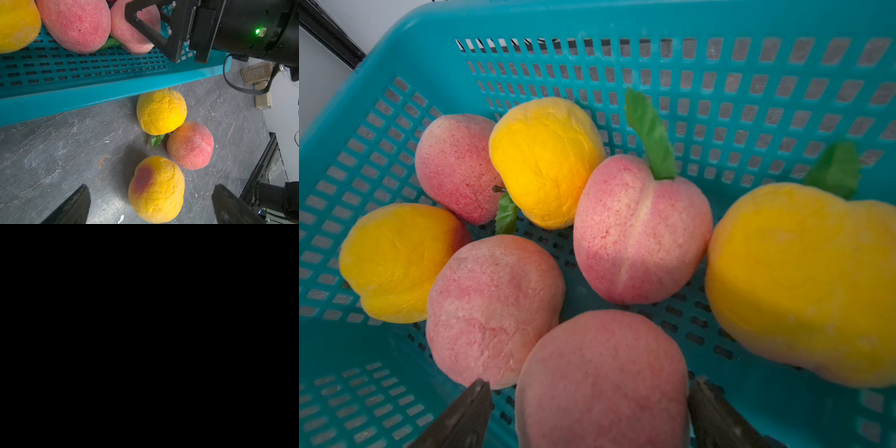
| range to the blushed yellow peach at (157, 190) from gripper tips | 9 cm |
